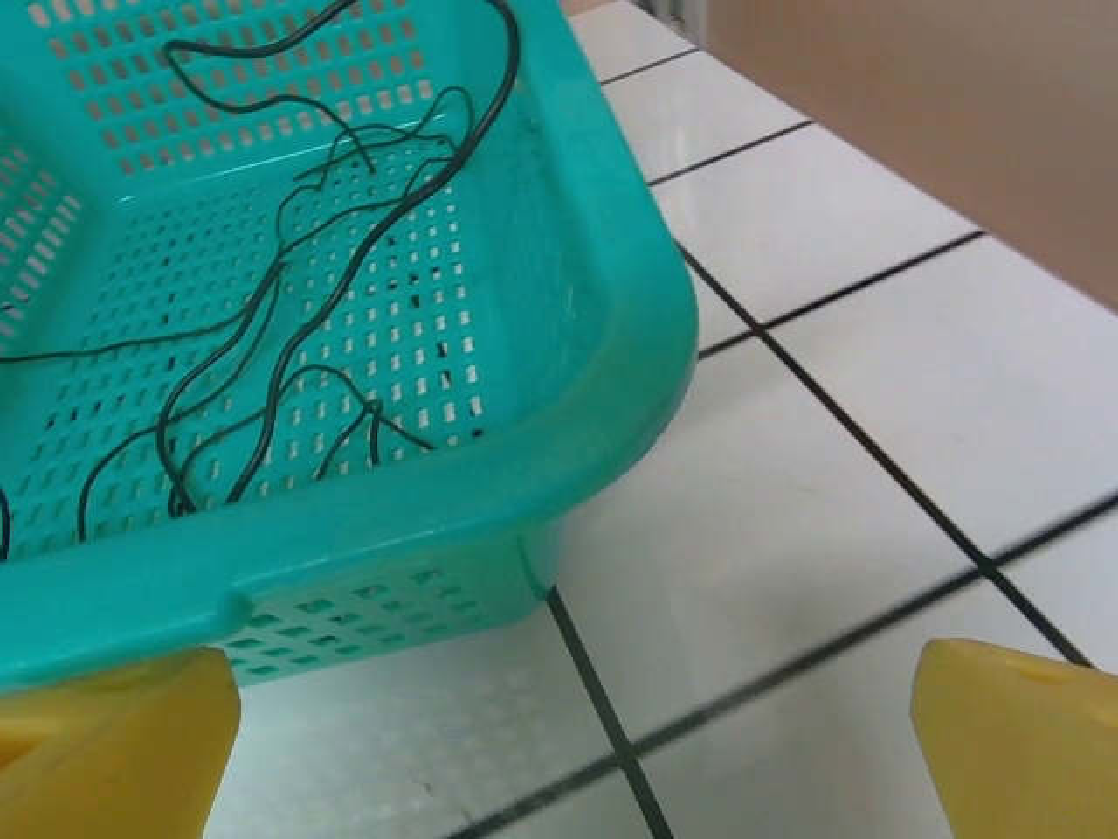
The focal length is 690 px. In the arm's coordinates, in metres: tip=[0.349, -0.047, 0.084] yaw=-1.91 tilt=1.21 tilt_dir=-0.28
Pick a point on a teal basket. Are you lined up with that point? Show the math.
Teal basket: pixel (351, 554)
Where the gripper would land if it went straight down: (634, 817)
Offset right in the image ≈ -0.025 m
Offset up in the image ≈ 0.010 m
Image right, in the arm's axes = (cos(yaw), sin(yaw)) = (cos(-1.91), sin(-1.91)) = (-0.333, -0.943)
Image up, in the arm's axes = (-sin(yaw), cos(yaw)) = (0.943, -0.333)
Move = offset right × image right + offset up × image up = -0.025 × (-0.333, -0.943) + 0.010 × (0.943, -0.333) = (0.018, 0.020) m
New position = tip + move = (0.349, -0.047) + (0.018, 0.020) = (0.367, -0.027) m
Distance to move = √(0.018² + 0.020²) = 0.027 m
Lined up (within 0.02 m)? 0.027 ≥ 0.02, so no
